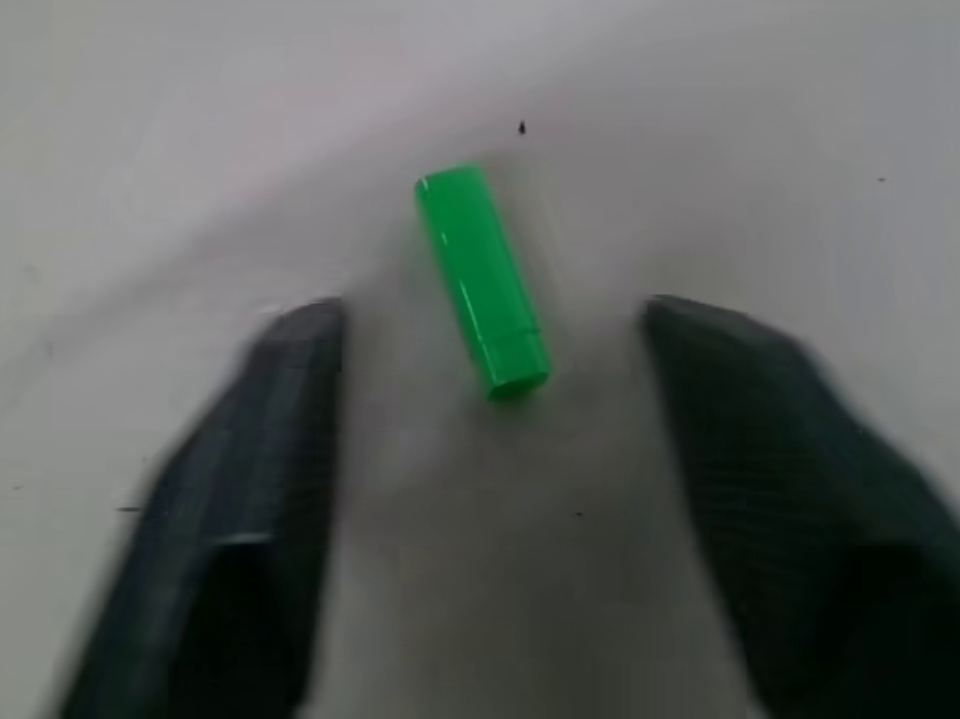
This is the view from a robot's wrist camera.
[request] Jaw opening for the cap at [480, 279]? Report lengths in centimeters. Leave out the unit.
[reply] 1.0
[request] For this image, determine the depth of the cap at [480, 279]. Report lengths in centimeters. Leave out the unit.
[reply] 10.1
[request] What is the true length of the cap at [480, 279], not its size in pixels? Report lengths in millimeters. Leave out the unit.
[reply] 34
